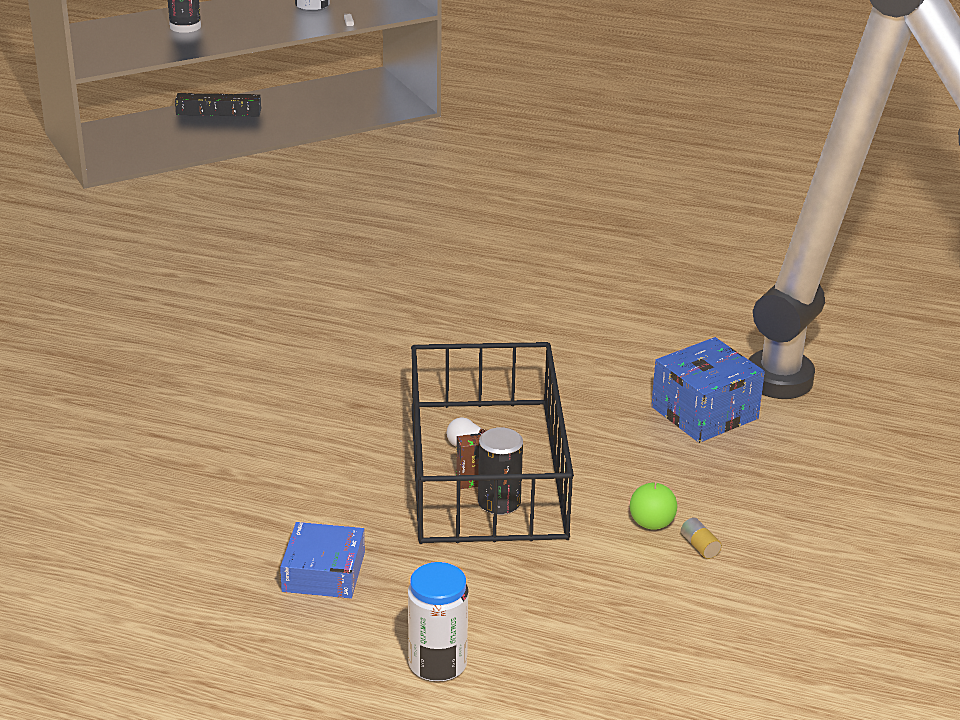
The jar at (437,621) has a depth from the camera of 228 cm.
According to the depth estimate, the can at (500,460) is 259 cm from the camera.
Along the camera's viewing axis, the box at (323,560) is 248 cm out.
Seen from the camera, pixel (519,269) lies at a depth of 328 cm.
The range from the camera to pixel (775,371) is 293 cm.
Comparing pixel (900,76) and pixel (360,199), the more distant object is pixel (900,76).
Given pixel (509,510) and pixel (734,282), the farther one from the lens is pixel (734,282).
